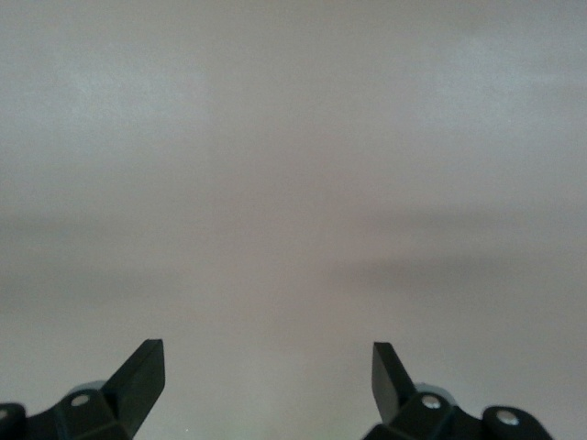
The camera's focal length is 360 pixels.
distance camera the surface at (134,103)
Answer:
approximately 48.1 cm
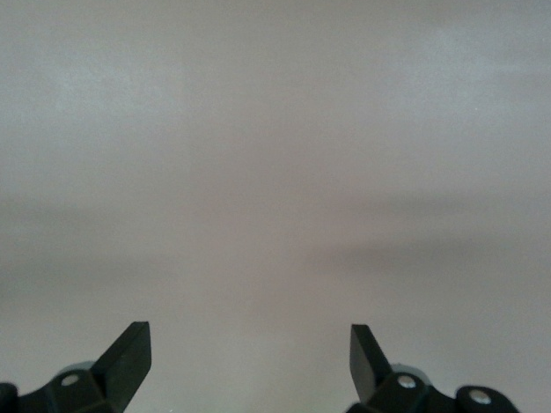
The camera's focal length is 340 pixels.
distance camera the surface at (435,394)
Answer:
approximately 10.5 cm
